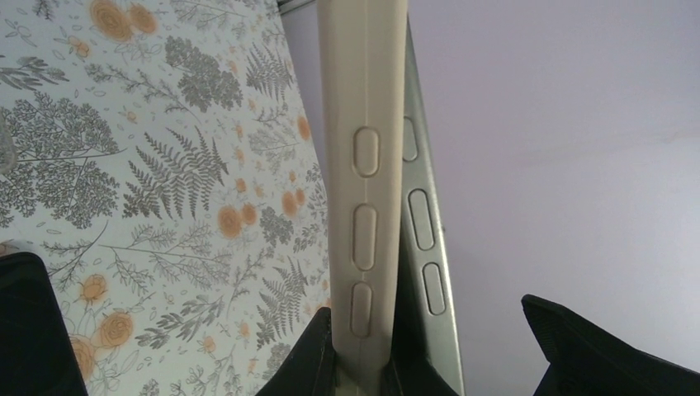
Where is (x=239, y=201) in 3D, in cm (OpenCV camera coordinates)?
(-14.6, 0.6, 46.6)

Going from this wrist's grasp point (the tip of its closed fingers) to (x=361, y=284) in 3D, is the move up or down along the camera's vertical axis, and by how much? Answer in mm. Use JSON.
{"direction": "up", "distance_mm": 19}

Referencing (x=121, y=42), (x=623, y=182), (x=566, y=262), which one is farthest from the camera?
(x=566, y=262)

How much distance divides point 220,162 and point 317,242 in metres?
0.254

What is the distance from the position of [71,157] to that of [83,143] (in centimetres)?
1.7

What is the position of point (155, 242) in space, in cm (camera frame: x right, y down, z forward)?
(-18.8, 4.3, 34.2)

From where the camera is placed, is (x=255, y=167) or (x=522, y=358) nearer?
(x=255, y=167)

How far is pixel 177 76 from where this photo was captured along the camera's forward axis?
407 mm

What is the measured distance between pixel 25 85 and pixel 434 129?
58.5cm

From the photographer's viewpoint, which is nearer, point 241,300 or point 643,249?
point 241,300

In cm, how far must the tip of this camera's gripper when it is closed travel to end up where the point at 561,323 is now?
6.5

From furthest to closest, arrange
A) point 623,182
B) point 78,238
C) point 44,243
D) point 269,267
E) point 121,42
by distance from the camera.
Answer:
point 623,182 > point 269,267 > point 121,42 > point 78,238 > point 44,243

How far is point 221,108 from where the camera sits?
46.9 cm

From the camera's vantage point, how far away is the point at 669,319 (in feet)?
2.062

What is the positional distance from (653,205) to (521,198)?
20.7 cm

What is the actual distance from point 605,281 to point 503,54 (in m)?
0.453

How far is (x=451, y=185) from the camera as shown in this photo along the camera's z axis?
69.8cm

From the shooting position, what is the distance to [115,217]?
12.15 inches

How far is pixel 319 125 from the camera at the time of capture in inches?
29.29

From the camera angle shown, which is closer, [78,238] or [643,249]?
[78,238]

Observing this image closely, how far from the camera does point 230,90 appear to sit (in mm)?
494

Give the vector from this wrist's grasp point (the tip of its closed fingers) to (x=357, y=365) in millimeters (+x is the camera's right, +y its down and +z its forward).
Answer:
(-1, -2, -25)

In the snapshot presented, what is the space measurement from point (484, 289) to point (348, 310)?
2.385 feet

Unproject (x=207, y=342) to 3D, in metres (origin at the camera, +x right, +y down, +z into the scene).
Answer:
(-0.152, 0.154, 0.375)

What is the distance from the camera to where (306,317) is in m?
0.561

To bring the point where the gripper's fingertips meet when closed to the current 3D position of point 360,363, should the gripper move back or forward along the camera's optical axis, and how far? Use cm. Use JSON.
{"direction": "back", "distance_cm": 2.6}

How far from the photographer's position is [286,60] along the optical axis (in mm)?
664
